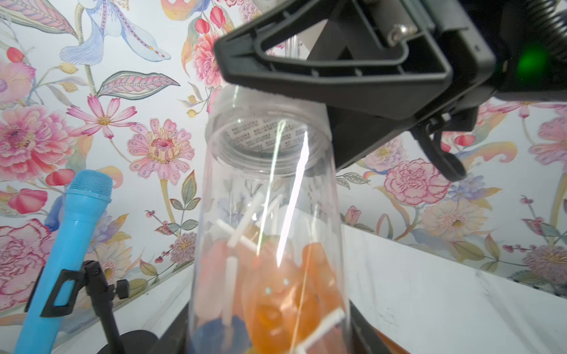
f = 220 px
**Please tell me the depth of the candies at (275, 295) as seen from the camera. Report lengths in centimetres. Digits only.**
6.0

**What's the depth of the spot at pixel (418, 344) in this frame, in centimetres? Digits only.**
38.5

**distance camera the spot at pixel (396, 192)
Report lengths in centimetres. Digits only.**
70.1

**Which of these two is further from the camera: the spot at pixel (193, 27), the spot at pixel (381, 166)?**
spot at pixel (381, 166)

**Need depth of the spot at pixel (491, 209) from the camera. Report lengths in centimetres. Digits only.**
57.4

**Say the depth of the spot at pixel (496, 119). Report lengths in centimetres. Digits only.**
53.5

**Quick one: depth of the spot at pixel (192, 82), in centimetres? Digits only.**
54.0

